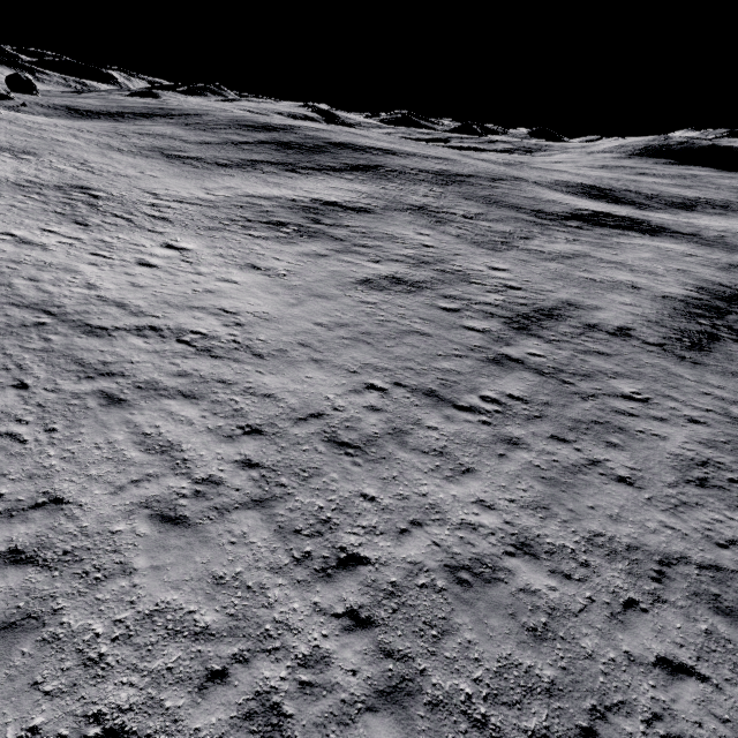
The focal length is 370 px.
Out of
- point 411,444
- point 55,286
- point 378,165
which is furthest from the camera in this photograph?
point 378,165

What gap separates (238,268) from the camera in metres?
19.1

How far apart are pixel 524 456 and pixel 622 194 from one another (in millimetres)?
79447

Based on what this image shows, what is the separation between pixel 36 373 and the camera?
977cm

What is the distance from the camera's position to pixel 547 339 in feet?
56.3

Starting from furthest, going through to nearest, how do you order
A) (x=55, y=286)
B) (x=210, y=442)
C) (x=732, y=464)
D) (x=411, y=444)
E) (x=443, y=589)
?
(x=55, y=286), (x=732, y=464), (x=411, y=444), (x=210, y=442), (x=443, y=589)

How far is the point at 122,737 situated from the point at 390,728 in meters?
3.62

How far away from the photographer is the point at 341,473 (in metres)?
9.09

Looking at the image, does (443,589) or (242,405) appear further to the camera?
(242,405)

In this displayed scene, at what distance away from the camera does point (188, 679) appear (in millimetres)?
5406

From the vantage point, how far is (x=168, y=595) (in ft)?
20.4

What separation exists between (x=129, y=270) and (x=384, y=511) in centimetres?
1557

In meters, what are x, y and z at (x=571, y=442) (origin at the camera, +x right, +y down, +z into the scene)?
(6.32, 2.29, 11.52)

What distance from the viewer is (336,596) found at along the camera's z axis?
22.2ft

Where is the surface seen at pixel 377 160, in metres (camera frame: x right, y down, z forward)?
(1.32, -31.75, 56.28)

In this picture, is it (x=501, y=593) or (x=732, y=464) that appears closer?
(x=501, y=593)

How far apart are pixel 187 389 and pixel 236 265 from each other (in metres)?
10.8

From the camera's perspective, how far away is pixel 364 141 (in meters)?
70.9

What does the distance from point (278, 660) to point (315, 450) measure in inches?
176

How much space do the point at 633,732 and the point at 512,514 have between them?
3.89m

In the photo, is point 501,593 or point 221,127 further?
point 221,127

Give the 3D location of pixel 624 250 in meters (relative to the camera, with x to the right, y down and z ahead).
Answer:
(21.71, -10.04, 31.36)

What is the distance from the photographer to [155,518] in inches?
285
